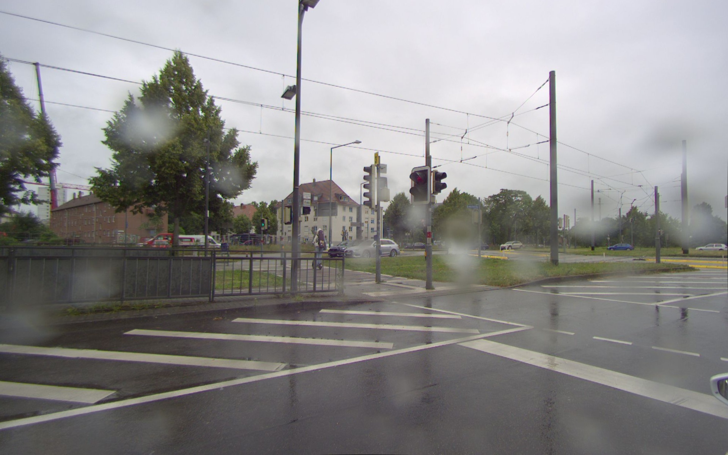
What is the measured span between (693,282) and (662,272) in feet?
9.10

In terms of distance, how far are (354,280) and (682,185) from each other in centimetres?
3100

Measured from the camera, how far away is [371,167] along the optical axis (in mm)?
12052

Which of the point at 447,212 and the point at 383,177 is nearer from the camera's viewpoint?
the point at 383,177

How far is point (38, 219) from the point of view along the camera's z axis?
260 ft

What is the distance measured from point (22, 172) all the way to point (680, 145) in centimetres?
4738

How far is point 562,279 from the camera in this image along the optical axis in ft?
38.2

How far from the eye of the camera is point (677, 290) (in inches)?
372

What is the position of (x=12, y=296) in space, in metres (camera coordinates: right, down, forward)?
(-5.31, 0.95, 5.59)

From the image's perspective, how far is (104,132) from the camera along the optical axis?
88.0 feet

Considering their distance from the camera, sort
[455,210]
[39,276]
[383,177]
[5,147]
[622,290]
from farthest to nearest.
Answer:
[455,210] → [5,147] → [383,177] → [622,290] → [39,276]

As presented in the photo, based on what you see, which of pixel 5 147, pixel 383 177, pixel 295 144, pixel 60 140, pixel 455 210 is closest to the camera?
pixel 295 144

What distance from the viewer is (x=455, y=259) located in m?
21.8

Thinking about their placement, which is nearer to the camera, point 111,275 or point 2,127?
point 111,275

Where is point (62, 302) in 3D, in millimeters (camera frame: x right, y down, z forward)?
(-4962, 1132, 6090)

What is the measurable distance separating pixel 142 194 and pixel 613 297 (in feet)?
92.5

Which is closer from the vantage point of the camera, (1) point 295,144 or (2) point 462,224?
(1) point 295,144

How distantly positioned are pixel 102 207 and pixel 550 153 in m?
87.4

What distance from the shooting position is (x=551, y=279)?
1147 cm

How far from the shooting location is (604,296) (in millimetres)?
8491

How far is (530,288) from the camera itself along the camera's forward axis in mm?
9781

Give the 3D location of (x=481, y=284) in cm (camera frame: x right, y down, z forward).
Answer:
(321, 145, 1048)

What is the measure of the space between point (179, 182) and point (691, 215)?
8783 cm
